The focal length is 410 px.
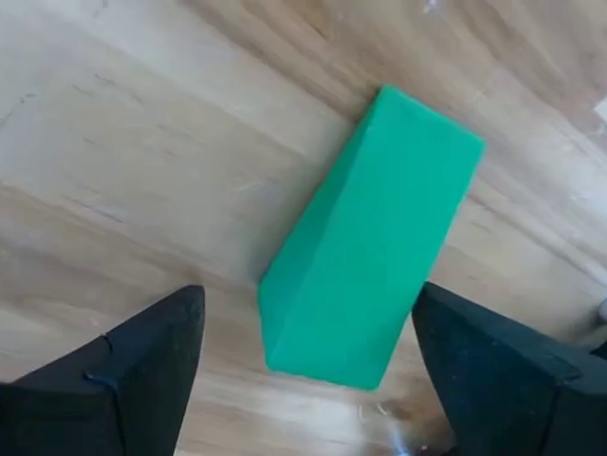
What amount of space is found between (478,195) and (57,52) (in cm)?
10.4

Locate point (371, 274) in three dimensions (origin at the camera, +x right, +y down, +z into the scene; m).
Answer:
(0.015, 0.010, 0.094)

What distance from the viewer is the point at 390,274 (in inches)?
3.76

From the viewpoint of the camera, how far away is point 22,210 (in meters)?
0.09

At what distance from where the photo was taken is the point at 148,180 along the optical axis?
0.300ft

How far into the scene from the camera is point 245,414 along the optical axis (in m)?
0.15

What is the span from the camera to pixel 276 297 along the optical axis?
0.10 meters

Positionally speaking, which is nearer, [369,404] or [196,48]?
[196,48]

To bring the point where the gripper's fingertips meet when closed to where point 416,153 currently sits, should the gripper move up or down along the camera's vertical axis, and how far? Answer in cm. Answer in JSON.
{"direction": "up", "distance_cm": 3.5}

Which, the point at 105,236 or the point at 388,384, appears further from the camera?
the point at 388,384

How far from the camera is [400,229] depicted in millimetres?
94

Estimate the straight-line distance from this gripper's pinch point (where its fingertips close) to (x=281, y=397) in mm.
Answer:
56

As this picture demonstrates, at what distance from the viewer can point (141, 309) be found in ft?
0.36

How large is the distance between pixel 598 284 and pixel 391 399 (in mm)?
82

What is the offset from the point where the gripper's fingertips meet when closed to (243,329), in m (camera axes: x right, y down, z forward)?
(-0.021, 0.012, 0.014)

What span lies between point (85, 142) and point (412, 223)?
0.07m

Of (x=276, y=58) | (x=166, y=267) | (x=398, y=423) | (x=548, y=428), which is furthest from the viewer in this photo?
(x=398, y=423)

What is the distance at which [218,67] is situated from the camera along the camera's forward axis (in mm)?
82

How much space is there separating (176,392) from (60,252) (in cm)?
4.6

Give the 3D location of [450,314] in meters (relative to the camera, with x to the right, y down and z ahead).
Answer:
(0.031, 0.018, 0.089)

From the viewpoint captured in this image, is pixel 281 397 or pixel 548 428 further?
pixel 281 397

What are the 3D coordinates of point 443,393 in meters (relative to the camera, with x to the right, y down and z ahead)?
(0.031, 0.037, 0.093)

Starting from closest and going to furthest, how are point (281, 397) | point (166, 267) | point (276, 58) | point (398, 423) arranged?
point (276, 58) → point (166, 267) → point (281, 397) → point (398, 423)

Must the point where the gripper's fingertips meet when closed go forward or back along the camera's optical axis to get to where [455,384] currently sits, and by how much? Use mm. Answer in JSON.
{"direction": "back", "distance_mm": 23}

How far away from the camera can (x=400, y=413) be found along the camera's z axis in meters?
0.17
